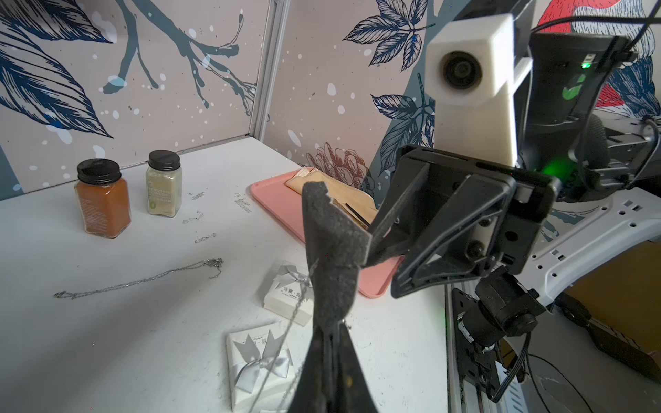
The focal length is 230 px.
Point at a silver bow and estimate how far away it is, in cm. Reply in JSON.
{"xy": [246, 369], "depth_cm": 27.1}
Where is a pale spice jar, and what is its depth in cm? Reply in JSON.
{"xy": [164, 171], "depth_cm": 37.3}
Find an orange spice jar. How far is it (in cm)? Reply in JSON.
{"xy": [102, 190], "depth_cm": 31.3}
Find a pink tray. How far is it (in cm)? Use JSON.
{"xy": [279, 198], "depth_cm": 58.1}
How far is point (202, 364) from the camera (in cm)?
28.0
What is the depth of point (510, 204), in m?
0.14
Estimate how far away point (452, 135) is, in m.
0.16
